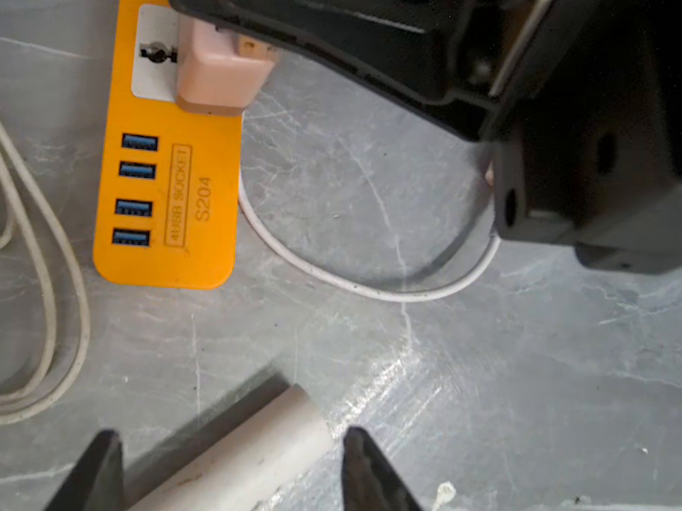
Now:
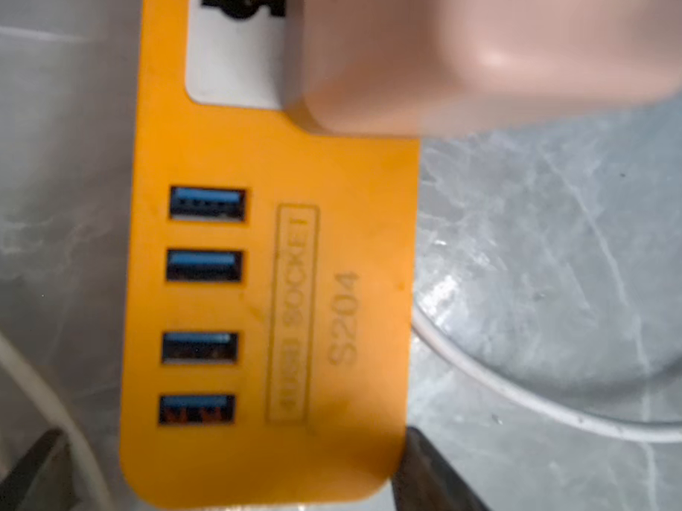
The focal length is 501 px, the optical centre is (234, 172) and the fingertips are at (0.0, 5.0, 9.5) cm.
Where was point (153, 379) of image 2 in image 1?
[110, 221]
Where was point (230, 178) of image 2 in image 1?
[151, 131]
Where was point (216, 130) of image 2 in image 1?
[145, 109]
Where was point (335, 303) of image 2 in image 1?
[199, 191]
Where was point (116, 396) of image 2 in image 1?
[92, 227]
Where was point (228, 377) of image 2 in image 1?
[147, 222]
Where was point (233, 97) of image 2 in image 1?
[153, 95]
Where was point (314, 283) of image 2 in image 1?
[189, 181]
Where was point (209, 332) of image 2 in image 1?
[138, 201]
